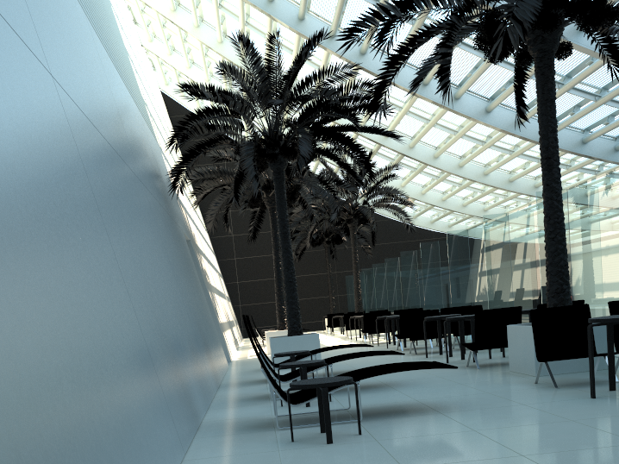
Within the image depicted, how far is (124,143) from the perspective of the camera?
35.1ft

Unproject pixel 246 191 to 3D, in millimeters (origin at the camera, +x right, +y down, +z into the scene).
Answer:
(-1655, -1039, 20501)

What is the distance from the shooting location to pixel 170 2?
27.7 m

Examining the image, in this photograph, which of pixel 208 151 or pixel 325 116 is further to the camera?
pixel 208 151

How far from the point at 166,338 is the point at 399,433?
2.75 metres

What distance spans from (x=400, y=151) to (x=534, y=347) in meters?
19.3

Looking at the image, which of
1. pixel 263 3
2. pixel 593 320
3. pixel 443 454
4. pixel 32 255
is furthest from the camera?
pixel 263 3

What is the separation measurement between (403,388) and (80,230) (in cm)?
565

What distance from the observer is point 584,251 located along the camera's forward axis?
480 inches

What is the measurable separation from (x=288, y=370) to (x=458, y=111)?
35.5 ft

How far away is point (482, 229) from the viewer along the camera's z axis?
1733 cm

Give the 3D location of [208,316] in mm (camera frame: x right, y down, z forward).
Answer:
(-2156, 1770, 15993)

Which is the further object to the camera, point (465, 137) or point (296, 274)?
point (296, 274)

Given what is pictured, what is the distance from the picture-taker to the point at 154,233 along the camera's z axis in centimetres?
1051

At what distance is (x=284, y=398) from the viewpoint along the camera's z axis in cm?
713

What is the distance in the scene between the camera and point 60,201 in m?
4.89

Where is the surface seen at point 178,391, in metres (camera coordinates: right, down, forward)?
(-1.28, 1.52, 7.16)

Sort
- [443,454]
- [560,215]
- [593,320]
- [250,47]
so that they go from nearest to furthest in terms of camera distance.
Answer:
[443,454] < [593,320] < [560,215] < [250,47]

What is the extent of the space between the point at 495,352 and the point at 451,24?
6777mm

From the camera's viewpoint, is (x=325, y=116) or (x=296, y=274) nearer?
(x=325, y=116)

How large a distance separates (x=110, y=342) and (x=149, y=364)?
1286 mm

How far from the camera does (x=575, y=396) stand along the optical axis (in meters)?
7.59

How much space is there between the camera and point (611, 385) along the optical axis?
25.4 feet
